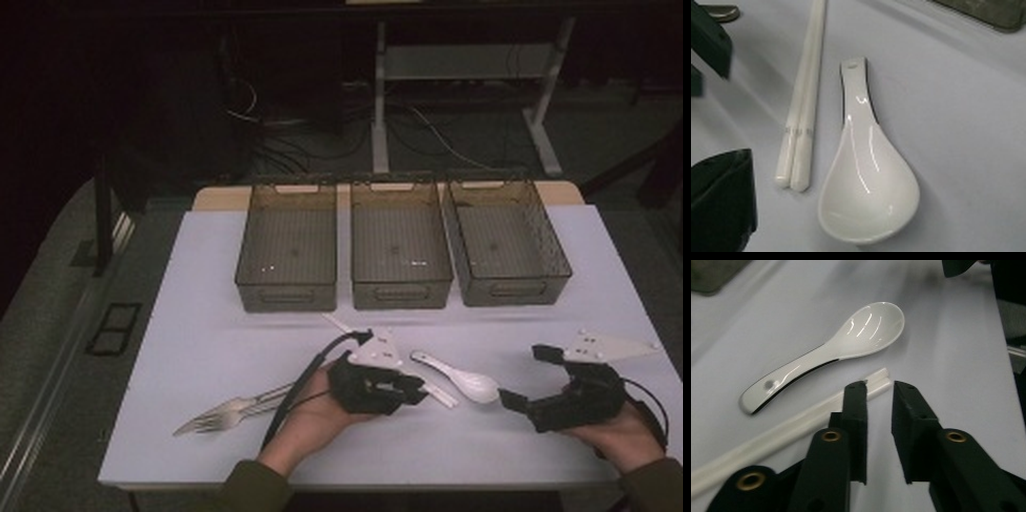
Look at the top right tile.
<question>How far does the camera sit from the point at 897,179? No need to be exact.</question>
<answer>16 cm</answer>
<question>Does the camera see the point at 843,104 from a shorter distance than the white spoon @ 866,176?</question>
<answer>nope</answer>
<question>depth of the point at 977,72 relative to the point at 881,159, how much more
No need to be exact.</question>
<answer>4 cm</answer>
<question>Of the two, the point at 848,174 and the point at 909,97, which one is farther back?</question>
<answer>the point at 909,97</answer>
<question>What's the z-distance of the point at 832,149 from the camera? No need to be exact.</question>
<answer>19 cm</answer>
